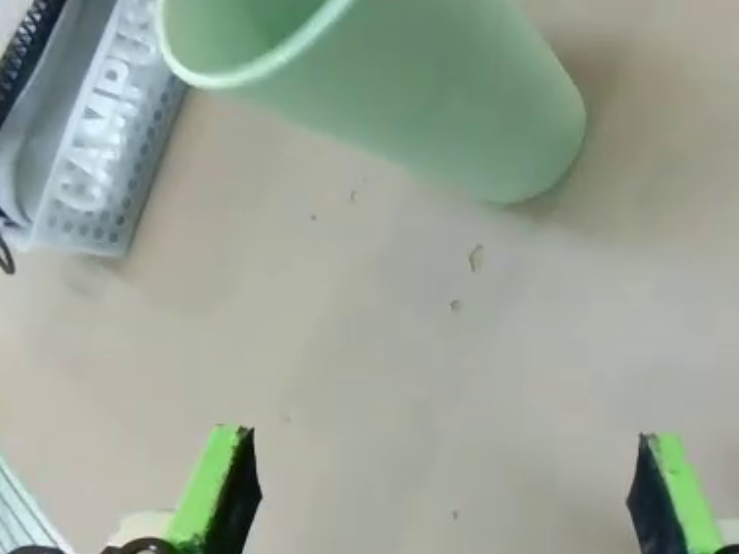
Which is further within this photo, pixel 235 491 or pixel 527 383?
pixel 527 383

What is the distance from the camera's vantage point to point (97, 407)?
1.447 ft

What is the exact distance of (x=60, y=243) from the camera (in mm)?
405

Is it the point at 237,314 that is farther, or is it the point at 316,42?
the point at 237,314

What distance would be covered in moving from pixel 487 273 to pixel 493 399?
2.05 inches

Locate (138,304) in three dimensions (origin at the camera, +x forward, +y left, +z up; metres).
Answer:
(0.431, 0.144, -0.018)

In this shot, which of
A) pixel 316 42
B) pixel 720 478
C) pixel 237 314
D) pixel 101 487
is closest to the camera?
pixel 316 42

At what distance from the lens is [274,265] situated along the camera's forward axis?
0.367 m

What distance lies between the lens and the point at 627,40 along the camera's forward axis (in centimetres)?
27.3

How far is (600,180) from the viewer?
27.2 cm

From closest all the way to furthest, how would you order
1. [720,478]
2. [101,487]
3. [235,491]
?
[235,491] → [720,478] → [101,487]

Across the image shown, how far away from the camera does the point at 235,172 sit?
399 millimetres

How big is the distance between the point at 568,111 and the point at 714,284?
0.084m

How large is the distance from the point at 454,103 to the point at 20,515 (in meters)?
0.791

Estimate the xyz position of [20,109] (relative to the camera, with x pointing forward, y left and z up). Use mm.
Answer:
(396, 215, 99)

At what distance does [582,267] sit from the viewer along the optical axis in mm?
270

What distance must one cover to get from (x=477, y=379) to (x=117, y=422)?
25.1 centimetres

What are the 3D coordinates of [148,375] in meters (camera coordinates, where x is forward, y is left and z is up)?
(0.413, 0.132, -0.060)

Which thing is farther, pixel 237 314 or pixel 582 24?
pixel 237 314

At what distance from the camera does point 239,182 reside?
39.6cm

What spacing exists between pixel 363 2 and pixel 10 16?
55.9 cm

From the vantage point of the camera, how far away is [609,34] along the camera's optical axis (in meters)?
0.278

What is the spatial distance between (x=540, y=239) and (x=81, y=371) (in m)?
0.329
